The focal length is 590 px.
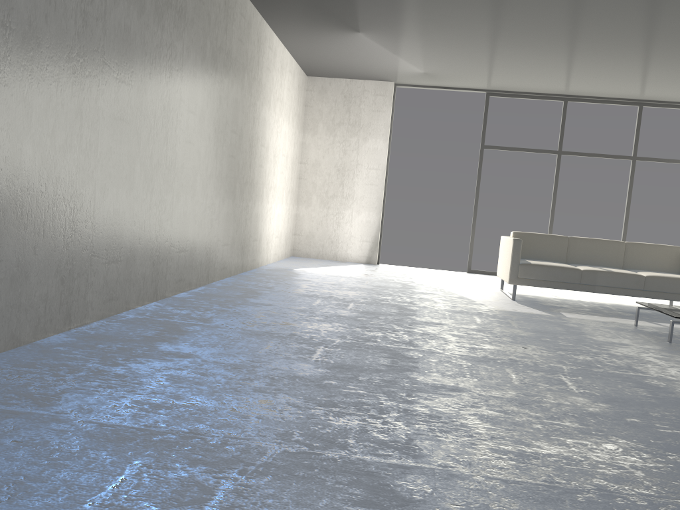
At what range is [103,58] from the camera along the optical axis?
2.98 metres

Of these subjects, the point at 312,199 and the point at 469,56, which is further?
the point at 312,199

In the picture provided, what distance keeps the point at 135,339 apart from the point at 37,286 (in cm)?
50

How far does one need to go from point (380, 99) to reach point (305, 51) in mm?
1544

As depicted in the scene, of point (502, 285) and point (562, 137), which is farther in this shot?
point (562, 137)

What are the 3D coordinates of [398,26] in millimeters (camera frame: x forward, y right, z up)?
(5606, 553, 2178)

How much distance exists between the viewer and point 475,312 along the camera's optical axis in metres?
4.69

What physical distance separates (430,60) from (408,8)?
5.58 feet

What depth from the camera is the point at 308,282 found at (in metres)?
5.60

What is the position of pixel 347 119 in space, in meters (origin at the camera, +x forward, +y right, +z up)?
(8.09, 0.10, 1.86)

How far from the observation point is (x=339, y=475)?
1.59 metres

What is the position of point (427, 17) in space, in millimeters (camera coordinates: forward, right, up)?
(5291, 785, 2133)

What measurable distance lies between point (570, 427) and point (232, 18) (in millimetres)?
4118

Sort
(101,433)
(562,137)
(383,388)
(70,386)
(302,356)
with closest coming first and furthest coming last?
1. (101,433)
2. (70,386)
3. (383,388)
4. (302,356)
5. (562,137)

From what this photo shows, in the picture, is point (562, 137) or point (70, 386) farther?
point (562, 137)

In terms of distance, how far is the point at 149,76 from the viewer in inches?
138

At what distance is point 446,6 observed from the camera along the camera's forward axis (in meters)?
4.97

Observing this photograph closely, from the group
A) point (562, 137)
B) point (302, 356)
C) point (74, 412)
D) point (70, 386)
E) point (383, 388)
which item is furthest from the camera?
point (562, 137)

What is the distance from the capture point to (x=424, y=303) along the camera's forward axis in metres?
4.94

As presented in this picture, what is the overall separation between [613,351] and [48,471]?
127 inches

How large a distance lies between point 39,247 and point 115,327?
24.9 inches

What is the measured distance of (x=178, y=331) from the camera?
312 centimetres

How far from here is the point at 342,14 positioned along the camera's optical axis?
17.7ft
